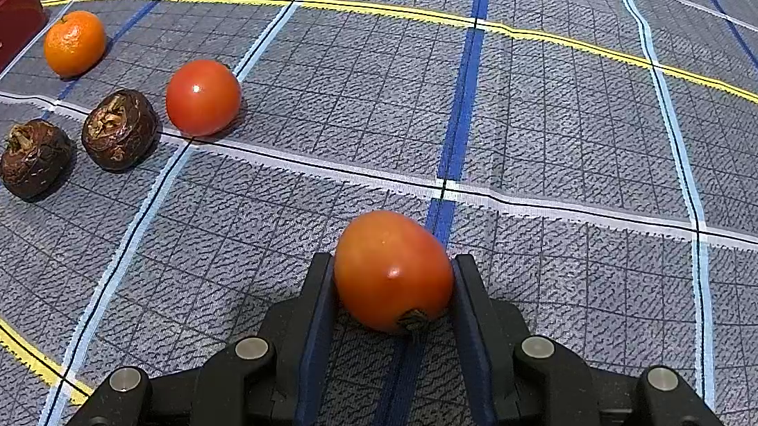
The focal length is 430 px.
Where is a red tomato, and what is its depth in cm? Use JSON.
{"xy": [393, 269], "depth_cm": 10.0}
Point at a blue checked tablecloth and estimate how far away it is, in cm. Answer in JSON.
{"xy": [532, 77], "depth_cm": 19.0}
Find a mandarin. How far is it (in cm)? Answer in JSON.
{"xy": [74, 42], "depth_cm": 18.1}
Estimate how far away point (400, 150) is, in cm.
16.1
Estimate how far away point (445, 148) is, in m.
0.162
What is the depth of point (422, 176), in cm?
15.3
